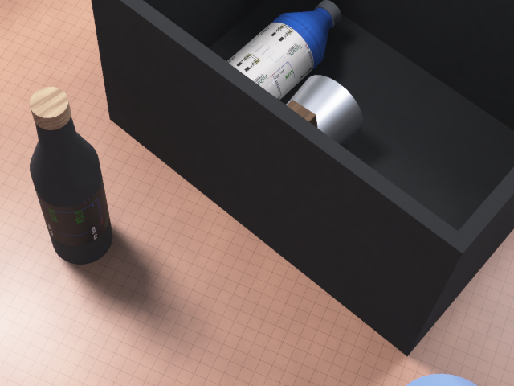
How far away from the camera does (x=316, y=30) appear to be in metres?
0.997

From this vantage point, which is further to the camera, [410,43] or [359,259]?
[410,43]

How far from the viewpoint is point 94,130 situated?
99.6 centimetres

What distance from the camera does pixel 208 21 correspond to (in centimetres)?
101.5

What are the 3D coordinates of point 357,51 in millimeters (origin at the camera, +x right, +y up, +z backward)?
(115, 162, -1064)

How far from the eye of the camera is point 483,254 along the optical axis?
2.792 ft

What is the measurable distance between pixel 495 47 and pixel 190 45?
34.6cm

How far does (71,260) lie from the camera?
0.911m

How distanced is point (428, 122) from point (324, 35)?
0.148 metres

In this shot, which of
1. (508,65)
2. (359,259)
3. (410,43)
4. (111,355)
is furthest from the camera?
(410,43)

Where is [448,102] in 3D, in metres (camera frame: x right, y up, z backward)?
(0.212, 0.100, -1.034)

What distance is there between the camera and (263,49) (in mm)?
973

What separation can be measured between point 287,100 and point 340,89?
9.9 cm

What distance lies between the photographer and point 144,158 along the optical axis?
98.2cm

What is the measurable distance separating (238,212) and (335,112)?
0.139 m

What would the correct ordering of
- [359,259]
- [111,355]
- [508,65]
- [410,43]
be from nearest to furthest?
[359,259]
[111,355]
[508,65]
[410,43]

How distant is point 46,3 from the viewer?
3.546 feet

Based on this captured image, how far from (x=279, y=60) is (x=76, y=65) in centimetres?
23.4

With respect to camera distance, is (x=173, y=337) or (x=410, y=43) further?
(x=410, y=43)

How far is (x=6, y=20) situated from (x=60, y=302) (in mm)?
360

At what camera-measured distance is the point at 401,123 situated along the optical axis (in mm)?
1017

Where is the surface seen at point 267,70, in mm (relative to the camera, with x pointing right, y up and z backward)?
(11, 127, -964)
